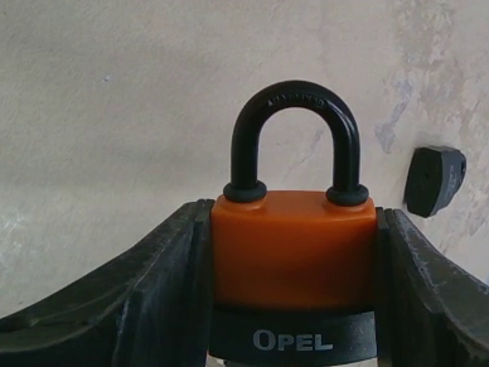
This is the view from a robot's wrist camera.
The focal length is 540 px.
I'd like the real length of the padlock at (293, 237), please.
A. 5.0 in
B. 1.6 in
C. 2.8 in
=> C. 2.8 in
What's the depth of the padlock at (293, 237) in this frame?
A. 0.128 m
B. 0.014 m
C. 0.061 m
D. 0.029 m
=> A. 0.128 m
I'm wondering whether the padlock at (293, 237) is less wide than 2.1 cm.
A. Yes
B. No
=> B. No
